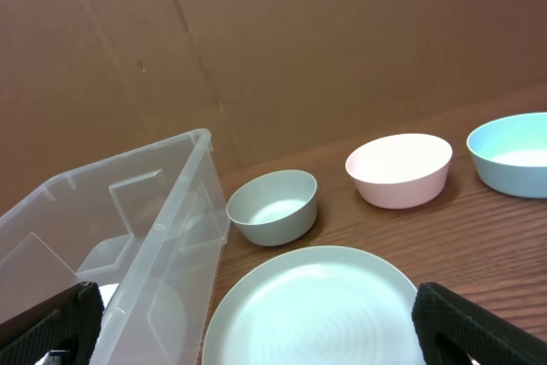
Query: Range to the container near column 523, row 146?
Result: 39.1 cm
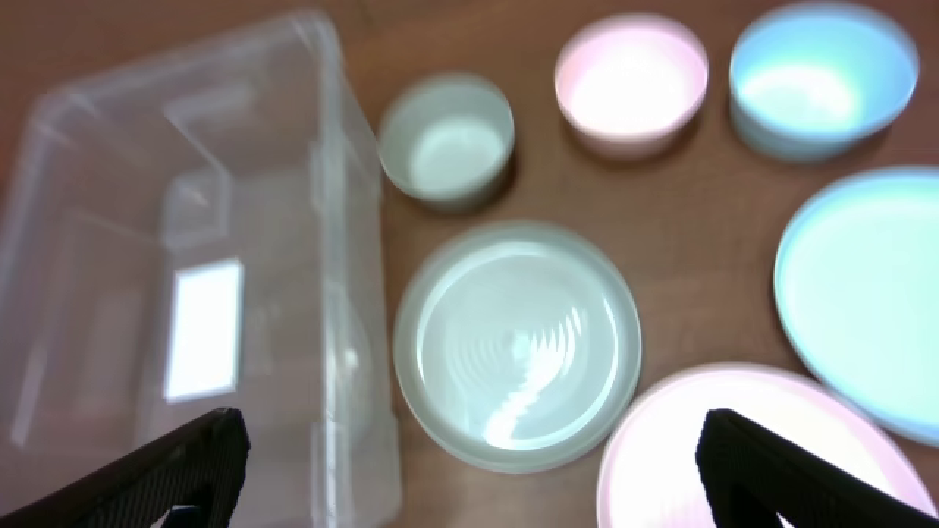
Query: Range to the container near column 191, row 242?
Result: 48.8 cm
